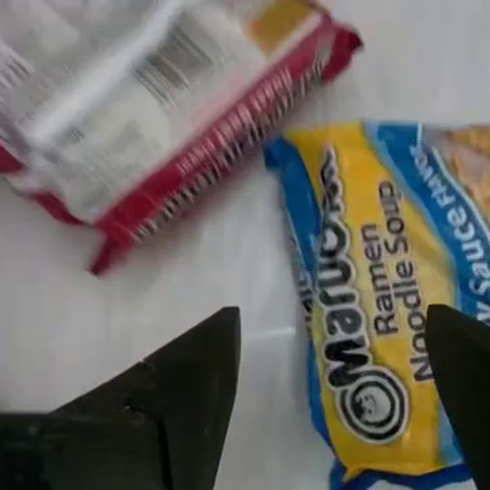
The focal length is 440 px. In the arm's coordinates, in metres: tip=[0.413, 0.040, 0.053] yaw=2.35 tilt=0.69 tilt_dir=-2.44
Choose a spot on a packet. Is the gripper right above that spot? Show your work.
Packet: at (451, 287)
Where the gripper would land: (315, 339)
Gap right in the picture: about 0.044 m
Gap up in the picture: about 0.017 m
Picture right, in the arm's axes = (cos(yaw), sin(yaw)) = (cos(2.35), sin(2.35)) = (-0.703, 0.711)
Picture up, in the arm's axes = (-sin(yaw), cos(yaw)) = (-0.711, -0.703)
Move = gap right * picture right + gap up * picture up = 0.044 * (-0.703, 0.711) + 0.017 * (-0.711, -0.703) = (-0.043, 0.019) m
Goal = tip + move = (0.413, 0.040) + (-0.043, 0.019) = (0.370, 0.059) m
Distance to move = sqrt((-0.043)^2 + 0.019^2) = 0.047 m
Lined up (within 0.02 m)? 0.047 >= 0.02, so no
